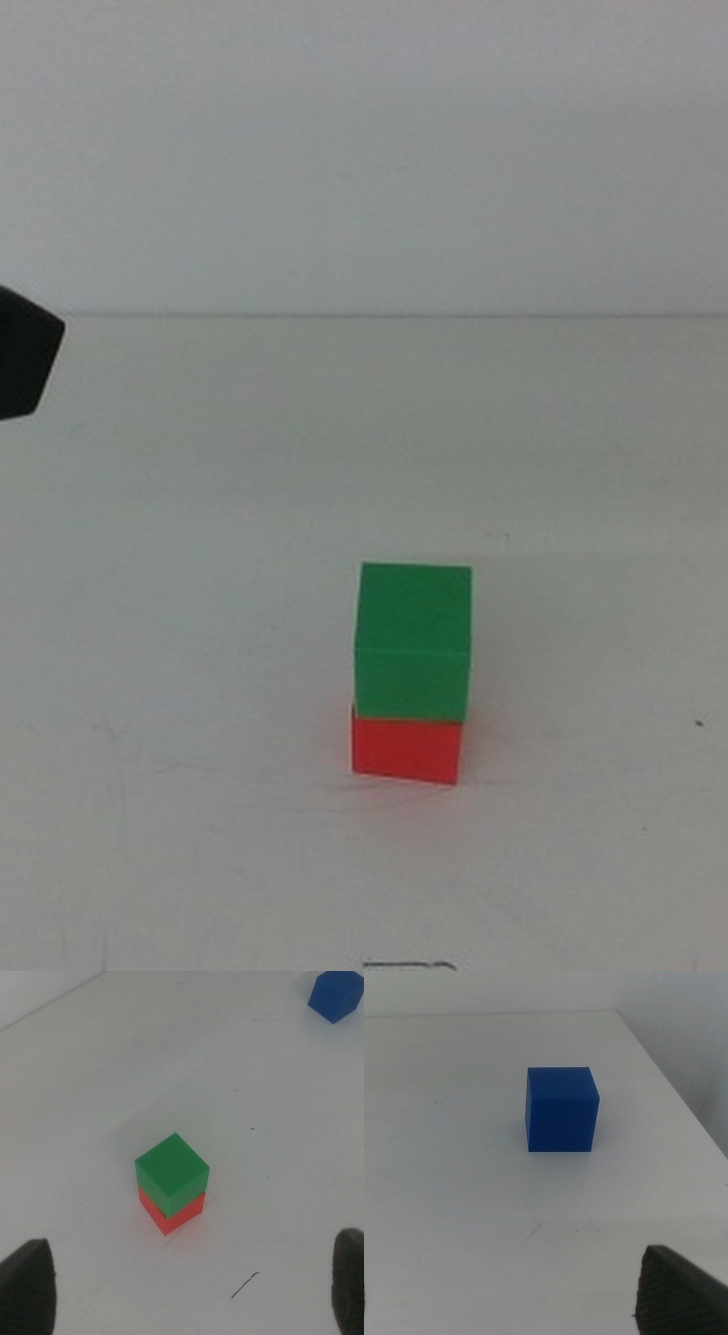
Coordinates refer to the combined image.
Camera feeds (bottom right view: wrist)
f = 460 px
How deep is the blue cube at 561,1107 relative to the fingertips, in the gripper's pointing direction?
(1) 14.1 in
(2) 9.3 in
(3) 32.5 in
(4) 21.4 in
(2) 9.3 in
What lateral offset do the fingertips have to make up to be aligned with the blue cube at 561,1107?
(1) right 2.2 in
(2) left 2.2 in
(1) right 2.2 in
